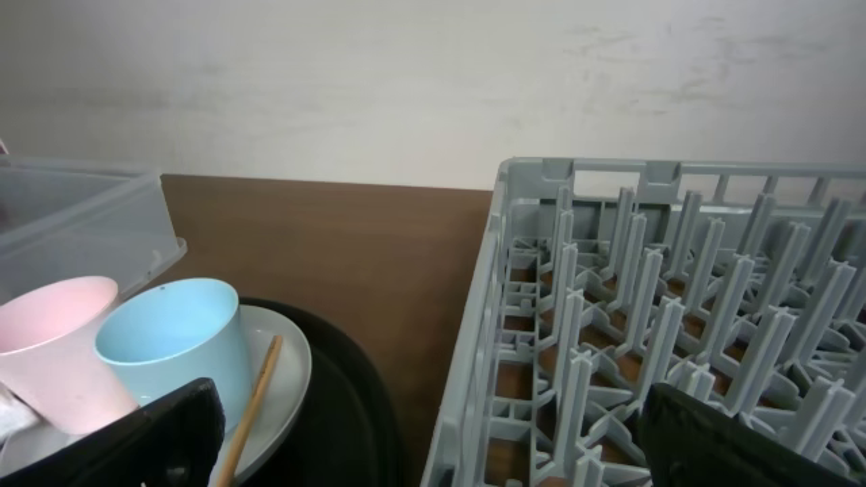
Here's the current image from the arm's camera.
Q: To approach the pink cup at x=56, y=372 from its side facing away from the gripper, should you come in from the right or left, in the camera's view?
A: left
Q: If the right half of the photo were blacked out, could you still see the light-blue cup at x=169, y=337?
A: yes
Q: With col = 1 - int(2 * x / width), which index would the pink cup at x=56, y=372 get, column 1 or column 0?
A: column 1
